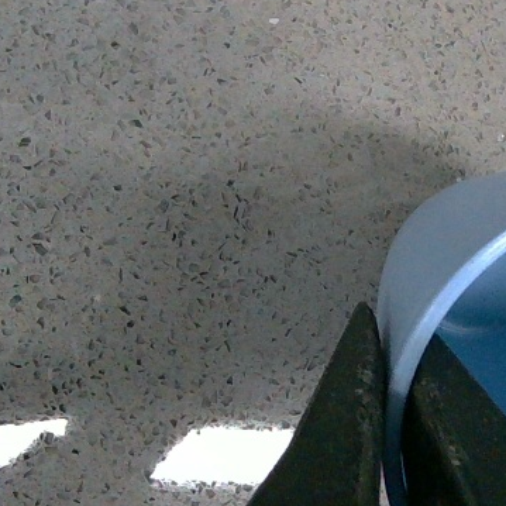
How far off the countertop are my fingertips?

The tool tip's height over the countertop is 7.5 centimeters.

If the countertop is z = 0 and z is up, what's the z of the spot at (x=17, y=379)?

Relative to the countertop, the height of the spot at (x=17, y=379) is 0.0 centimeters.

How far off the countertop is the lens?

The camera is 16.7 centimeters above the countertop.

